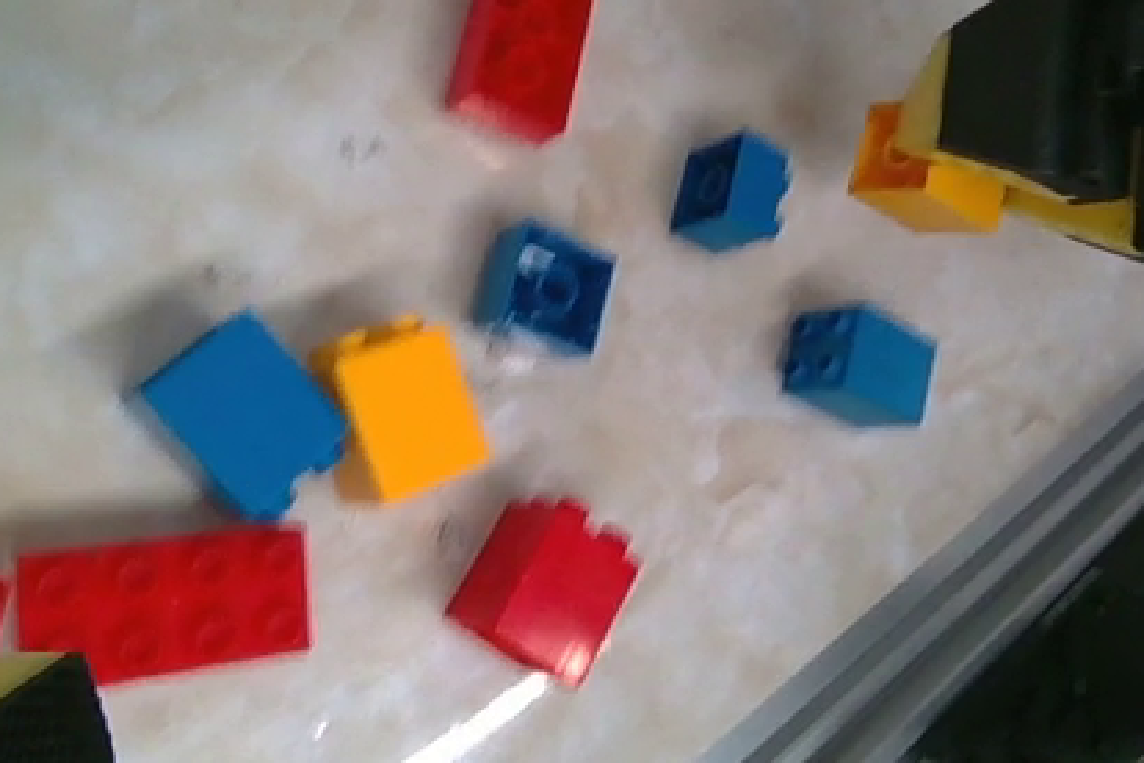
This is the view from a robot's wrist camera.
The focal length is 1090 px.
> If a flashlight at the long red brick at pixel (161, 595) were aimed straight at the yellow brick at pixel (402, 410), which way across the photo would its beam point, right or left?
right
> Does the right half of the photo contain less or more of the blue brick at pixel (244, 410) than the left half?
less
> Suppose wrapping paper unrolled sideways across the frame reached the small red brick at pixel (542, 587) first and the long red brick at pixel (161, 595) second. Which edge, right or left, did it start at?
right
> If a loop walks image rows from top to bottom, which of the blue brick at pixel (244, 410) or the long red brick at pixel (161, 595) does it hit last?
the long red brick
> If this photo is mirrored horizontally, which side of the small red brick at pixel (542, 587) will the blue brick at pixel (244, 410) be on, right or left?
right
